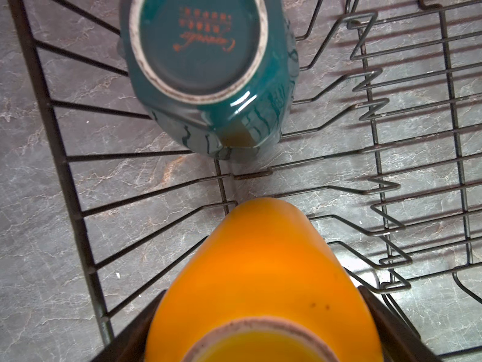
[request] teal mug visible?
[reply] Yes.
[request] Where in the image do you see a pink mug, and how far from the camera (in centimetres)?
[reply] I don't see a pink mug.
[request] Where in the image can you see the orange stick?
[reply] I don't see the orange stick anywhere in the frame.
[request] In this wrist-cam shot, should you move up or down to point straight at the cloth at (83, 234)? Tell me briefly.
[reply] I can't find the cloth in this picture.
